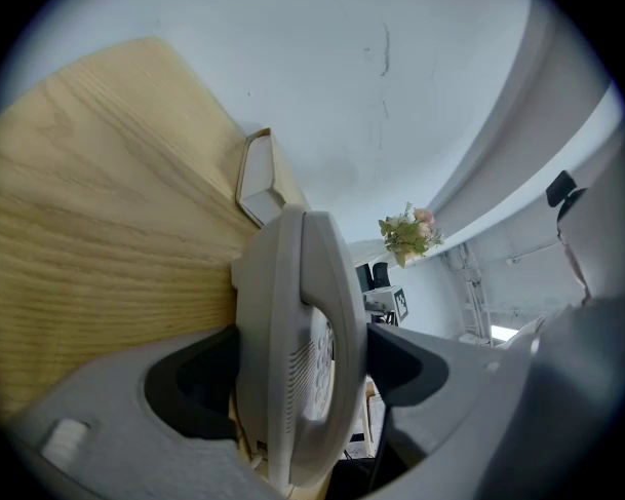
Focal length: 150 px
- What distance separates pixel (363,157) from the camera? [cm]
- I'd say 32 centimeters.
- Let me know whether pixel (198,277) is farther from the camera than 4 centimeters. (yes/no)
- yes
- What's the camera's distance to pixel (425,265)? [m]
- About 2.93 meters from the camera.
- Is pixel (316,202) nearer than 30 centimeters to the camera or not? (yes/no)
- no
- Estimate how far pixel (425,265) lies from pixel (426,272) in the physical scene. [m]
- 0.16 meters
